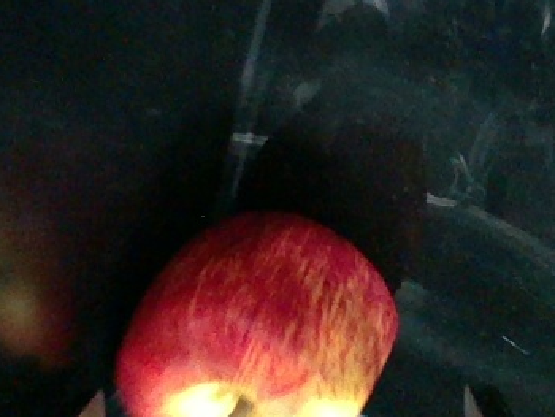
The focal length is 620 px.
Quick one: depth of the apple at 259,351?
0.153 m

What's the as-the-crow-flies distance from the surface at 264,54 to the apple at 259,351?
0.082 m

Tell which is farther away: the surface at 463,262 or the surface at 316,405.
the surface at 463,262

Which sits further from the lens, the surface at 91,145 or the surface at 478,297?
the surface at 478,297

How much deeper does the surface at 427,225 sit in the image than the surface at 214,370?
0.033 m

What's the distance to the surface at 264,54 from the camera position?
0.176 m

